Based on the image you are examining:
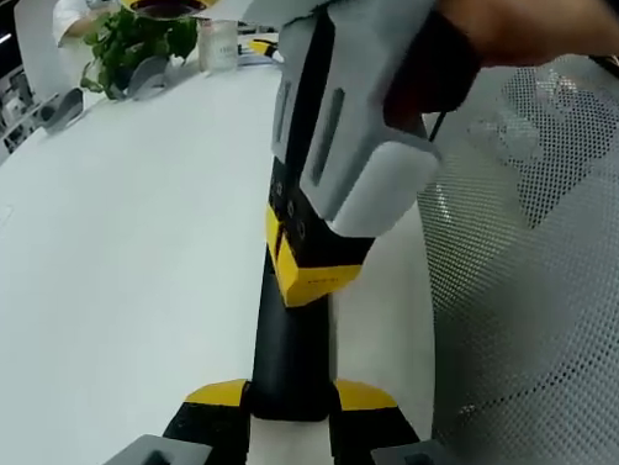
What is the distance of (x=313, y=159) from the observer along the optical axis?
2.70 inches

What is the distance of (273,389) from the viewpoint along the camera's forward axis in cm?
9.7

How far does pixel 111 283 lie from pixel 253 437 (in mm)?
148

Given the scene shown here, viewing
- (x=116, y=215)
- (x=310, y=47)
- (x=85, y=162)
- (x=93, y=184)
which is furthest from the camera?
(x=85, y=162)

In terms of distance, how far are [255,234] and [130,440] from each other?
166 millimetres

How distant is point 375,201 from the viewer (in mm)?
60

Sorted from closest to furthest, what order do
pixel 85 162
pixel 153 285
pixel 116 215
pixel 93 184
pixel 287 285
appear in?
pixel 287 285
pixel 153 285
pixel 116 215
pixel 93 184
pixel 85 162

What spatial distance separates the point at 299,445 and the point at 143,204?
8.89 inches

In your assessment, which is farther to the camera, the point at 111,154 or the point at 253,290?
the point at 111,154

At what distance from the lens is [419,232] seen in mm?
190

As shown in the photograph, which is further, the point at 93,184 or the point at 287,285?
the point at 93,184

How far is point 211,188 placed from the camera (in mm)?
216

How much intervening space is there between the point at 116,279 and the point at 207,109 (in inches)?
10.79

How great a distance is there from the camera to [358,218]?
2.53 inches

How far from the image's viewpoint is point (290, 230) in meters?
0.09

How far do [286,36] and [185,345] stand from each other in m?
0.16

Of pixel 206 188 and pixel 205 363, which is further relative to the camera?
pixel 206 188

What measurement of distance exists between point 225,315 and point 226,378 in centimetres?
3.9

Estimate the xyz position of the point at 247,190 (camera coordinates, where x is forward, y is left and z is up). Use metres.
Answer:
(0.215, 0.052, 0.036)

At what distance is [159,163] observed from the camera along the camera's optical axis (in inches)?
9.54

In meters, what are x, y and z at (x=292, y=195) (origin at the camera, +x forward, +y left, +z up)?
(0.094, 0.006, 0.013)

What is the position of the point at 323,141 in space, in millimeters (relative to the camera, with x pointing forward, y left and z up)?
(64, -4, 23)

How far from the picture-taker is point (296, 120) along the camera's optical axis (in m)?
0.09
